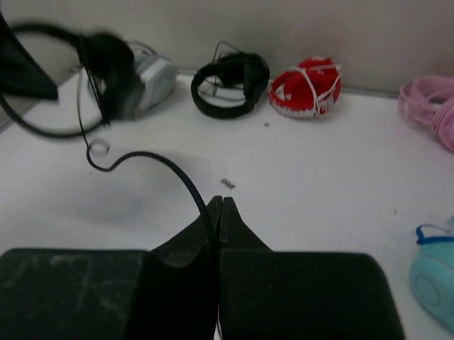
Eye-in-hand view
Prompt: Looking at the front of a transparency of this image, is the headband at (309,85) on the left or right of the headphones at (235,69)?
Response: right

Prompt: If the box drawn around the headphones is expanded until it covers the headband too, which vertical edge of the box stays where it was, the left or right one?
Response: left

